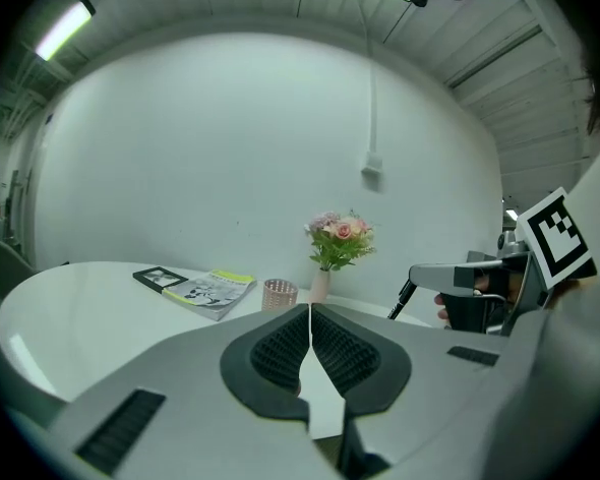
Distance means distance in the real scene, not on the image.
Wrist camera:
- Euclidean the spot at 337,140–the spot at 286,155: 0.25m
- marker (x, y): 401,300
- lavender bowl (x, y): lavender bowl not visible
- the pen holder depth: 0.35m
